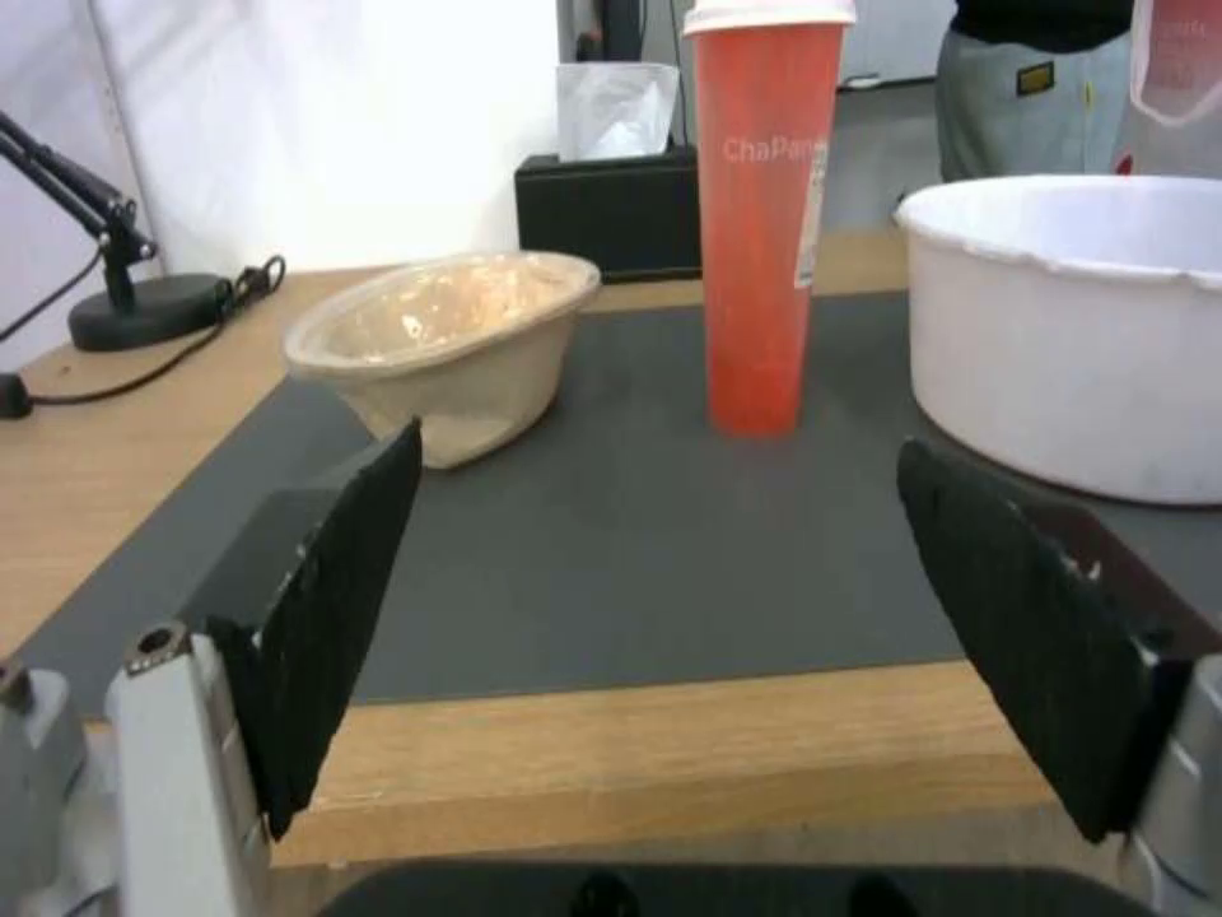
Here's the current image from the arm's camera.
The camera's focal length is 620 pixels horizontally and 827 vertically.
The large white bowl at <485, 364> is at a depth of 33.3 centimetres.
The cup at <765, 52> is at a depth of 29.6 centimetres.
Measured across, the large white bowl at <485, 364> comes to 14.0 centimetres.
